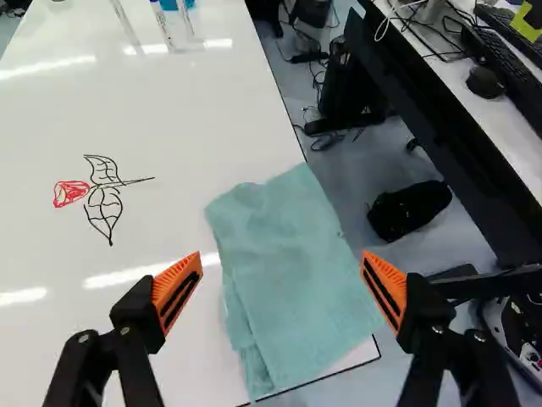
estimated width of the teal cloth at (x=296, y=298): 16.7 cm
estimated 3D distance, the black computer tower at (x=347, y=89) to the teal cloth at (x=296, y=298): 131.9 cm
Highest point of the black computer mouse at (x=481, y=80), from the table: 3.2 cm
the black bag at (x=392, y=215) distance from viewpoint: 97.2 cm
